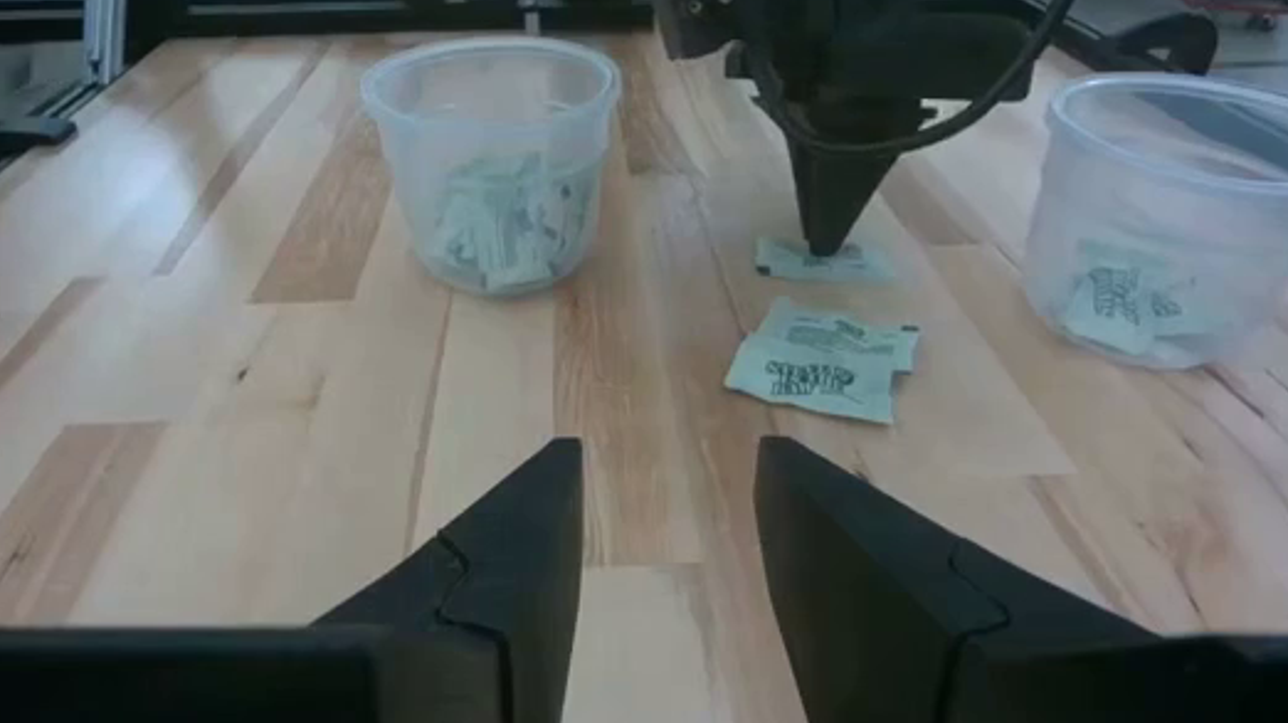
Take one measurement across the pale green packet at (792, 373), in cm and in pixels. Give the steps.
Real span ≈ 5.9 cm
Edge pixels: (734, 363), (889, 392)
Apparent span = √((889 − 734)² + (392 − 363)²) = 158 px
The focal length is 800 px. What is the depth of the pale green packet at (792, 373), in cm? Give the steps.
Depth = focal length × real span ÷ apparent span = 800 × 5.9 ÷ 158 = 29.9 cm
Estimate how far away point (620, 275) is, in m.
0.368
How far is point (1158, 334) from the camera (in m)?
0.306
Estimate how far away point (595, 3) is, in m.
0.673
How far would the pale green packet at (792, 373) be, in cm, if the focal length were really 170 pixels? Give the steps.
Depth = focal length × real span ÷ apparent span = 170 × 5.9 ÷ 158 = 6.3 cm
